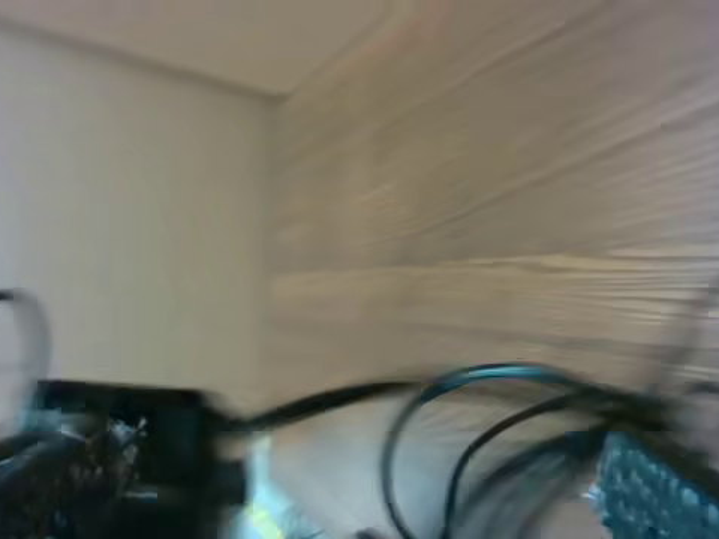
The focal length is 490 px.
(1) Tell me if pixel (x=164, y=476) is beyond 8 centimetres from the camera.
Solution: Yes
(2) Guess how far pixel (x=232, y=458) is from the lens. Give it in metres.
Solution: 0.177 metres
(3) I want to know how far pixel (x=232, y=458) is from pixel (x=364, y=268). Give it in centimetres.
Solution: 54.9 centimetres
